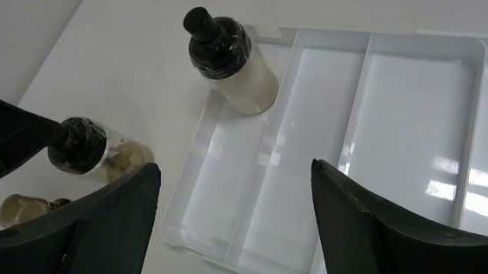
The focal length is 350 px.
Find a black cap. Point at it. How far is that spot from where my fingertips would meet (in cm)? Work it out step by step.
Where the fingertips would meet: at (234, 168), depth: about 14.9 cm
Black cap: at (199, 23), depth: about 28.9 cm
Ahead = object depth - fingertip depth = 28.9 - 14.9 = 14.0 cm
Right of the fingertips: about -3.5 cm
Down from the fingertips: about -10.4 cm
Distance = sqrt(ahead^2 + right^2 + down^2) = sqrt(14.0^2 + (-3.5)^2 + (-10.4)^2) = 17.8 cm
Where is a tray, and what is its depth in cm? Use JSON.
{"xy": [414, 113], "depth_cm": 33.8}
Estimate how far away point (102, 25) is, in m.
0.570
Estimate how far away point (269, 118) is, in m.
0.387
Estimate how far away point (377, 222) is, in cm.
8.0
